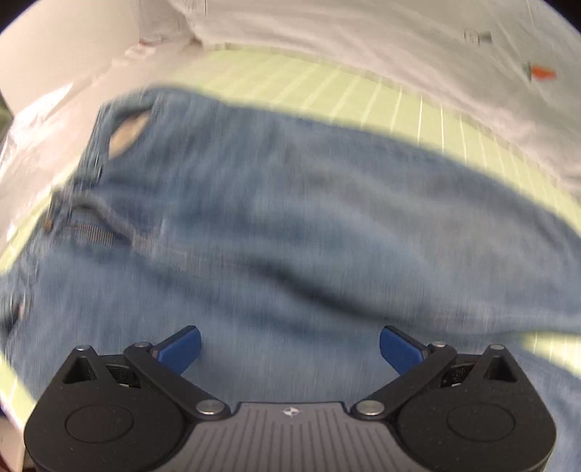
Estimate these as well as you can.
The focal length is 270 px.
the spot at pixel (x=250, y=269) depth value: 17.7 cm
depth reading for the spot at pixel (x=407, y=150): 27.4 cm
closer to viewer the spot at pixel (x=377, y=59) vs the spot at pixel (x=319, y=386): The spot at pixel (x=319, y=386)
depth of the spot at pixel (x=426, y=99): 37.0 cm
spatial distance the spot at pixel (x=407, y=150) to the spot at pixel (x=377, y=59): 26.4 cm
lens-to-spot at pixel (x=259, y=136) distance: 22.7 cm
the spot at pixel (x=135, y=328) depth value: 16.0 cm
